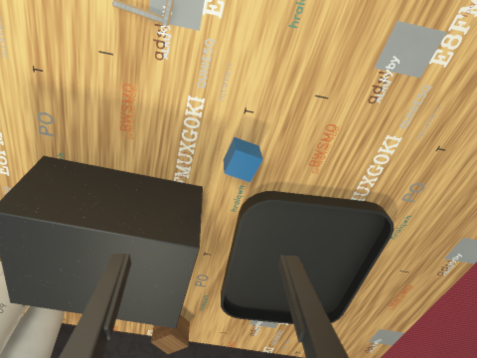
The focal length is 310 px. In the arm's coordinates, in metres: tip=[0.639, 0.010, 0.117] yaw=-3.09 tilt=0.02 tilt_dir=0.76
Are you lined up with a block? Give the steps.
Block: at (242, 159)
Going straight down, the gripper lands at: (208, 116)
Gap right in the picture ≈ 0.032 m
Gap up in the picture ≈ -0.031 m
Picture right, in the arm's axes = (cos(yaw), sin(yaw)) = (cos(-3.09), sin(-3.09)) = (-0.999, -0.052)
Picture up, in the arm's axes = (-sin(yaw), cos(yaw)) = (0.052, -0.999)
Move = gap right * picture right + gap up * picture up = 0.032 * (-0.999, -0.052) + (-0.031) * (0.052, -0.999) = (-0.034, 0.029) m
Target = tip + move = (0.639, 0.010) + (-0.034, 0.029) = (0.605, 0.039) m
Distance to move = sqrt((-0.034)^2 + 0.029^2) = 0.045 m
Lined up (within 0.02 m)? 0.045 >= 0.02, so no
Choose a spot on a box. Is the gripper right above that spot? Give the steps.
Box: at (90, 225)
Going straight down, the gripper lands at: (208, 116)
Gap right in the picture ≈ -0.096 m
Gap up in the picture ≈ -0.060 m
Picture right, in the arm's axes = (cos(yaw), sin(yaw)) = (cos(-3.09), sin(-3.09)) = (-0.999, -0.052)
Picture up, in the arm's axes = (-sin(yaw), cos(yaw)) = (0.052, -0.999)
Move = gap right * picture right + gap up * picture up = -0.096 * (-0.999, -0.052) + (-0.060) * (0.052, -0.999) = (0.093, 0.065) m
Target = tip + move = (0.639, 0.010) + (0.093, 0.065) = (0.732, 0.075) m
Distance to move = sqrt(0.093^2 + 0.065^2) = 0.113 m
Lined up (within 0.02 m)? 0.113 >= 0.02, so no
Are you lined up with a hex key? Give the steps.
Hex key: at (146, 13)
Going straight down, the gripper lands at: (208, 116)
Gap right in the picture ≈ -0.051 m
Gap up in the picture ≈ 0.088 m
Picture right, in the arm's axes = (cos(yaw), sin(yaw)) = (cos(-3.09), sin(-3.09)) = (-0.999, -0.052)
Picture up, in the arm's axes = (-sin(yaw), cos(yaw)) = (0.052, -0.999)
Move = gap right * picture right + gap up * picture up = -0.051 * (-0.999, -0.052) + 0.088 * (0.052, -0.999) = (0.056, -0.085) m
Target = tip + move = (0.639, 0.010) + (0.056, -0.085) = (0.695, -0.075) m
Distance to move = sqrt(0.056^2 + (-0.085)^2) = 0.102 m
Lined up (within 0.02 m)? 0.102 >= 0.02, so no
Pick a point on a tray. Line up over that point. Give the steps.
Tray: at (306, 235)
Going straight down, the gripper lands at: (208, 116)
Gap right in the picture ≈ 0.118 m
Gap up in the picture ≈ -0.146 m
Picture right, in the arm's axes = (cos(yaw), sin(yaw)) = (cos(-3.09), sin(-3.09)) = (-0.999, -0.052)
Picture up, in the arm's axes = (-sin(yaw), cos(yaw)) = (0.052, -0.999)
Move = gap right * picture right + gap up * picture up = 0.118 * (-0.999, -0.052) + (-0.146) * (0.052, -0.999) = (-0.125, 0.140) m
Target = tip + move = (0.639, 0.010) + (-0.125, 0.140) = (0.514, 0.150) m
Distance to move = sqrt((-0.125)^2 + 0.140^2) = 0.188 m
Lined up before the move (within 0.02 m)? 0.188 >= 0.02, so no
